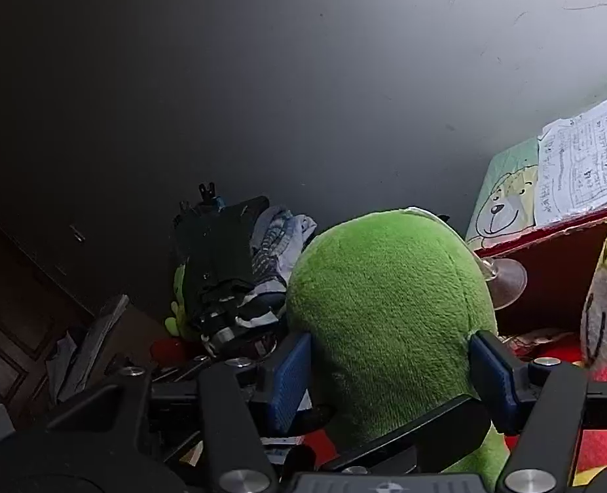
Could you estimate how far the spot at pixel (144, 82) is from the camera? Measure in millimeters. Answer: 936 millimeters
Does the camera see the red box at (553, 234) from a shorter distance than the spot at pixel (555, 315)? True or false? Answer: true
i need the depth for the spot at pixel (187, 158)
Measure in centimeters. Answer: 104.8 centimeters
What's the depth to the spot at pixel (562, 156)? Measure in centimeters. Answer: 51.0 centimeters
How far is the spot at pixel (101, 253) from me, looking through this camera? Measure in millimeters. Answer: 1695 millimeters
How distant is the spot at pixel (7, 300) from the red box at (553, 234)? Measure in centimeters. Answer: 255.9 centimeters
